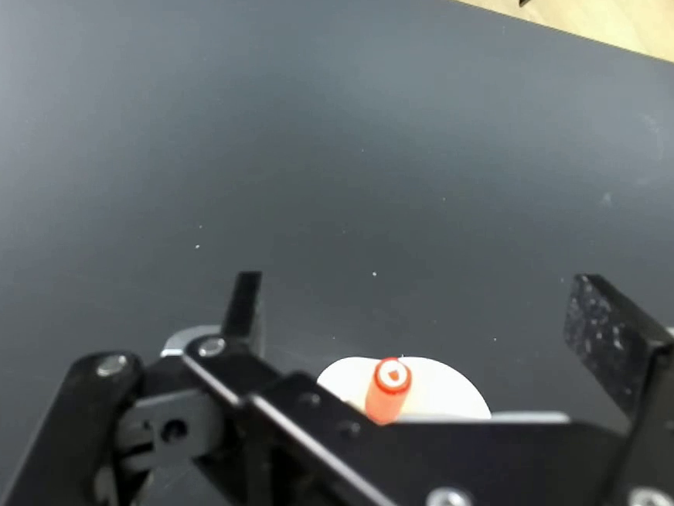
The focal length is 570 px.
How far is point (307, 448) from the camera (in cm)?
8.2
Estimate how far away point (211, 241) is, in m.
0.370
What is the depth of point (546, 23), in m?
1.291
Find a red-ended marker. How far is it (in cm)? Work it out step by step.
Location: (389, 391)
Edge pixels: (369, 384), (406, 396)
Apparent span = sqrt((406 - 369)^2 + (396 - 384)^2) = 39 px
True span: about 1.7 cm
Depth = focal length * true span / apparent span = 570 * 1.7 / 39 = 24.8 cm
